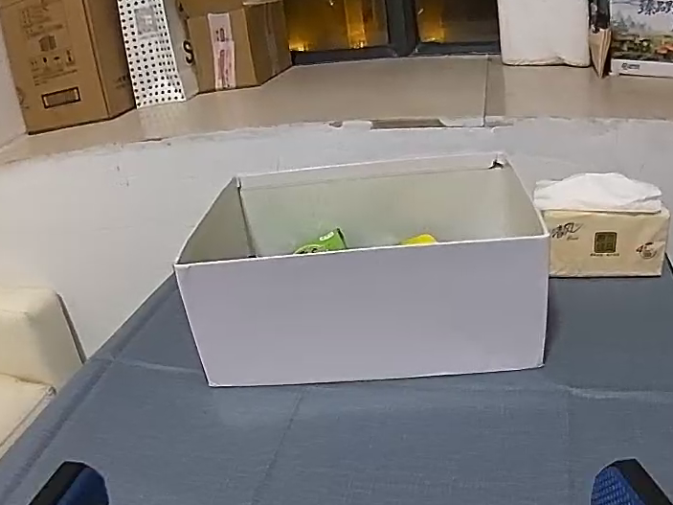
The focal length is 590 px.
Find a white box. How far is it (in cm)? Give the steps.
Position in the image: (383, 308)
Endpoints: (178, 284), (548, 259)
Apparent size = sqrt((548 - 178)^2 + (284 - 259)^2) = 371 px
Physical size ≈ 27.9 cm
Depth = focal length * physical size / apparent size = 590 * 27.9 / 371 = 44.4 cm
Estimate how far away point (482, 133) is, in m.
0.681
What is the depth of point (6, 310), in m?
0.941
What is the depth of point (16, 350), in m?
0.965
